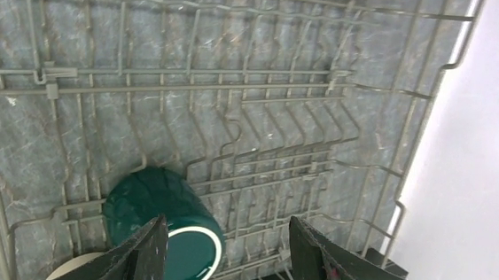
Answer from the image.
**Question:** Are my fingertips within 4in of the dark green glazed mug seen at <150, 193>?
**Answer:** nope

